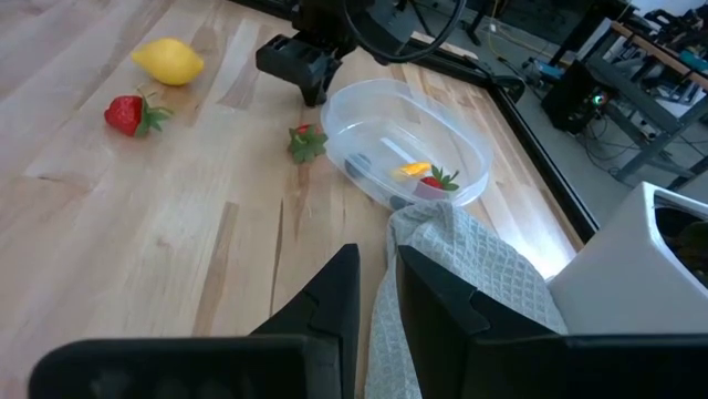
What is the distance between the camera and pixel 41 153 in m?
0.253

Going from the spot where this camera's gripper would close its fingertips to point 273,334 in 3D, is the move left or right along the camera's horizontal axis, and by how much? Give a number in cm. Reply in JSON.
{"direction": "left", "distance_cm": 2.3}

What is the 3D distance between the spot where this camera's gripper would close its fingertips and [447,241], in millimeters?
149

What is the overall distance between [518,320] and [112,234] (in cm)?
24.9

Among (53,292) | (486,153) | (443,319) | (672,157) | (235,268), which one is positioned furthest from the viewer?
(672,157)

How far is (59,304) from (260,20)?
0.466m

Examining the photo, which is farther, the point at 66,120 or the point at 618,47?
the point at 618,47

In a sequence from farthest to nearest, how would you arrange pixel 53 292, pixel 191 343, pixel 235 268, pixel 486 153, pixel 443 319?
1. pixel 486 153
2. pixel 235 268
3. pixel 53 292
4. pixel 443 319
5. pixel 191 343

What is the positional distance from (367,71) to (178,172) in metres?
0.347

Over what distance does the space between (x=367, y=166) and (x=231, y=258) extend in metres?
0.133

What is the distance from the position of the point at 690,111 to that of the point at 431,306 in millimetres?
3658

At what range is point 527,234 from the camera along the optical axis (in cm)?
39.9

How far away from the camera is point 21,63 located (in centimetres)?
30.4

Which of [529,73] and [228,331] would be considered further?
[529,73]

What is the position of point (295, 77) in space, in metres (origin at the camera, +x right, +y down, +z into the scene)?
(-0.048, -0.100, 0.297)

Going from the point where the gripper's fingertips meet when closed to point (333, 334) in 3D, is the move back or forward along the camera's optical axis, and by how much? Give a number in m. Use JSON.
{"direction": "back", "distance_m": 0.051}

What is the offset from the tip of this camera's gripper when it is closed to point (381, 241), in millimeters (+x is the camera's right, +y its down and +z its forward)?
(13, 18, 203)

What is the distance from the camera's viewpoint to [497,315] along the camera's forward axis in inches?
2.63

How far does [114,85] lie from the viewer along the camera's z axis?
0.327 meters

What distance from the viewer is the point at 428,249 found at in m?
0.241

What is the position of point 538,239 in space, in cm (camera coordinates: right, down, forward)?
(20.4, 4.6, 39.8)

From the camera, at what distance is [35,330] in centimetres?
18.3

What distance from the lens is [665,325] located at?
0.186 meters

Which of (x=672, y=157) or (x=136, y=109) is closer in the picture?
(x=136, y=109)

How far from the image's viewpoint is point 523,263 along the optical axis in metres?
0.251

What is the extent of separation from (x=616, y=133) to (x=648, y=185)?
3808 millimetres

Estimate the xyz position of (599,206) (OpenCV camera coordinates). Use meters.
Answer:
(1.678, 0.056, 2.456)
